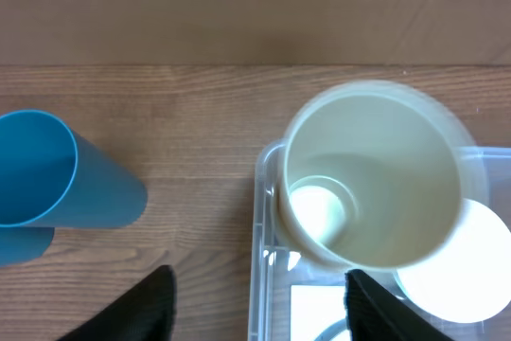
- What direction, left or right, puts the gripper in line with the blue cup near (x=40, y=181)?
- left
- Moving forward 5.1 in along where it's aimed, does the hand stay short of the blue cup near (x=40, y=181)? Yes or no?
- yes
